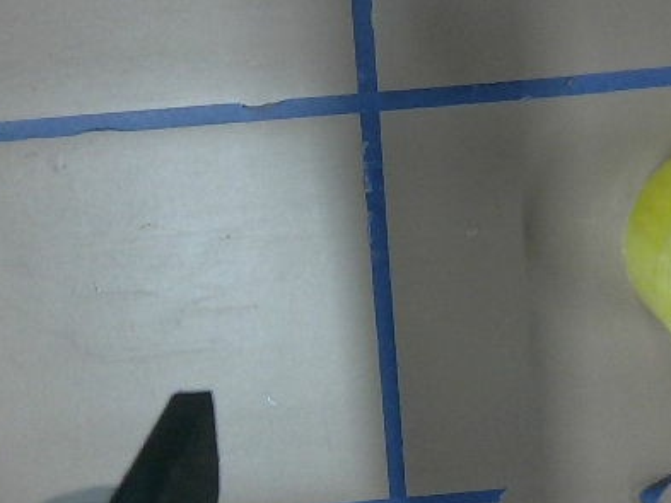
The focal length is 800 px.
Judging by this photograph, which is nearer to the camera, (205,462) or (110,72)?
(205,462)

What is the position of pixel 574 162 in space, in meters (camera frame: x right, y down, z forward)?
(0.123, -0.045, 0.401)

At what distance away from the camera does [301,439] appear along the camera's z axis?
0.458 metres

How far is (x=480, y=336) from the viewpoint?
17.12 inches

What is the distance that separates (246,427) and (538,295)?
0.582 feet

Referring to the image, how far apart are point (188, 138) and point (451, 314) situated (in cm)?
16.5

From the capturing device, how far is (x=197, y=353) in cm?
44.0

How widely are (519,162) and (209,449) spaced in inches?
11.60

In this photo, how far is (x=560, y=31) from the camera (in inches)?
14.87

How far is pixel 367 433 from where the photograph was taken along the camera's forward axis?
0.456 m

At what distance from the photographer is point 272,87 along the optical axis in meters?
0.390

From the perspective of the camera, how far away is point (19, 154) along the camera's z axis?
403 millimetres

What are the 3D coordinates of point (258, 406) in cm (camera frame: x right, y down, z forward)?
(-4.2, 8.6, 45.1)

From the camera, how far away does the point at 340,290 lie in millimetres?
426

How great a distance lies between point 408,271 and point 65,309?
181mm

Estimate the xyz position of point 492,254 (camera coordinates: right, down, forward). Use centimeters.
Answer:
(8.3, 0.2, 41.9)

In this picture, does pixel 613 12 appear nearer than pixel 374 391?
Yes

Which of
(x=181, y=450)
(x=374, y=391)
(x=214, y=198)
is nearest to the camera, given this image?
(x=181, y=450)

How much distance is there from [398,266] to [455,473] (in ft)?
0.436

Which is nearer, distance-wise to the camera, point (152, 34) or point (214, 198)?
point (152, 34)

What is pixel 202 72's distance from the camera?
15.26 inches

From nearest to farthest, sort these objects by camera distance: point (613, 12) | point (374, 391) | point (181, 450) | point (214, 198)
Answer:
point (181, 450)
point (613, 12)
point (214, 198)
point (374, 391)

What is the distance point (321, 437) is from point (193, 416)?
333 millimetres
